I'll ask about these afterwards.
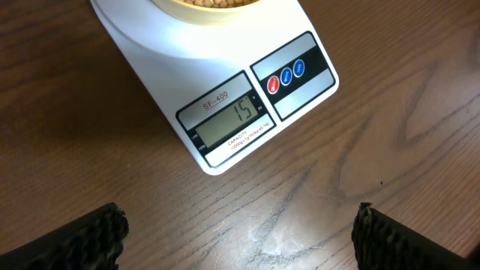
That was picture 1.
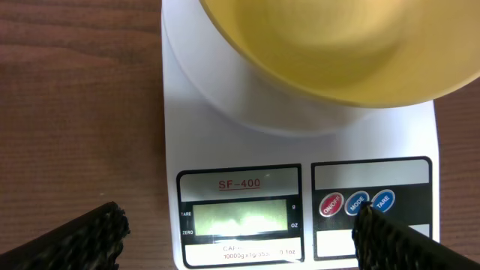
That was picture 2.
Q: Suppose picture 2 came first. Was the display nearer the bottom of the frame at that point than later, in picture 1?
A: yes
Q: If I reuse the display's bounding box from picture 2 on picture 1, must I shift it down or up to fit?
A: up
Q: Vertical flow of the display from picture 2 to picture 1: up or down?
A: up
